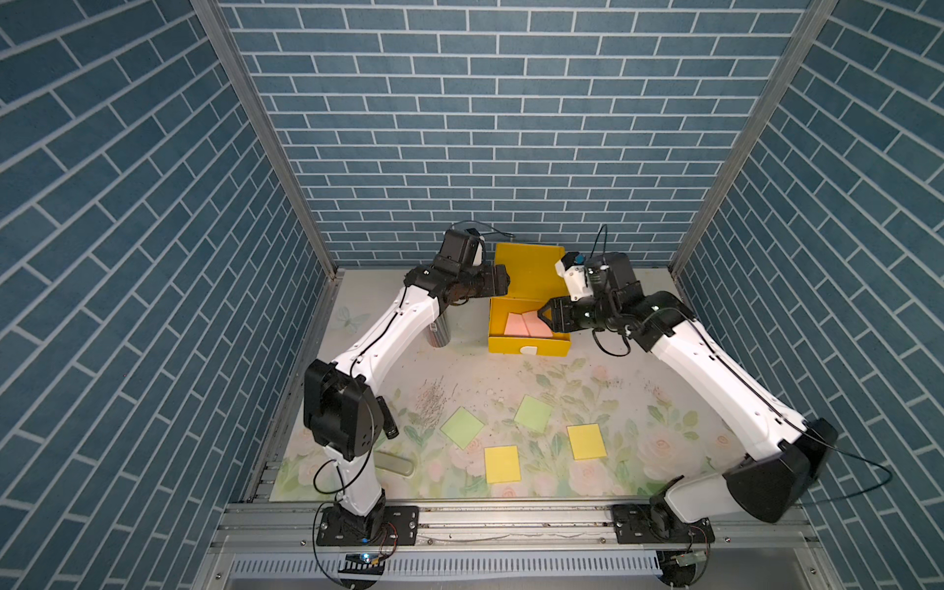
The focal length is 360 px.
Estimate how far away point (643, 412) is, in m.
0.921
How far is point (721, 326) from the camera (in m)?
1.044
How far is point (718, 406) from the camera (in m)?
0.466
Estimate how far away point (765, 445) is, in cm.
42.0
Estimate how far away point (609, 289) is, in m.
0.573
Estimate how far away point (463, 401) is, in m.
0.934
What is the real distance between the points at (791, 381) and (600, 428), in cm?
42.6
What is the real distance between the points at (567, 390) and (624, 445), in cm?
18.3
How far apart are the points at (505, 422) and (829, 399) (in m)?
0.664
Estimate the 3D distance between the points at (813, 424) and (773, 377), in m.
0.513
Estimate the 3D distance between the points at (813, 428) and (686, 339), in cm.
16.1
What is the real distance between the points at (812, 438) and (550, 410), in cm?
56.7
